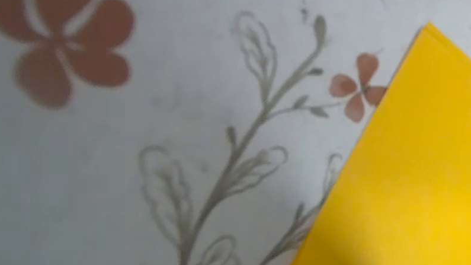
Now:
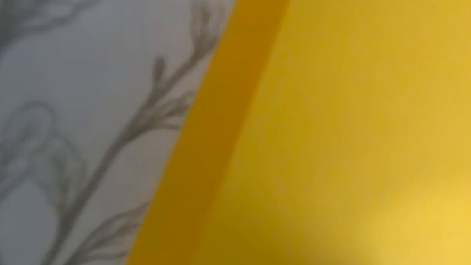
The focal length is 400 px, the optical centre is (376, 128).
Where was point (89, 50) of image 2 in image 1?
[263, 202]
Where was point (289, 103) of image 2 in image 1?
[377, 230]
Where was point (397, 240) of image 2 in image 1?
out of view
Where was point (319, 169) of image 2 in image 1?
out of view
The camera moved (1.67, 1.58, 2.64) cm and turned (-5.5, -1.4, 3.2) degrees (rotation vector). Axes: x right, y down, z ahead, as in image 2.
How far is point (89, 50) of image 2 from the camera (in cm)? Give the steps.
Same point in image 1: (263, 202)
Lens distortion: small, but non-square pixels can throw off triangulation
Depth: about 4.9 cm
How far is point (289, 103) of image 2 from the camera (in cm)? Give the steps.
Same point in image 1: (377, 230)
Lens distortion: small, but non-square pixels can throw off triangulation
Depth: about 6.2 cm
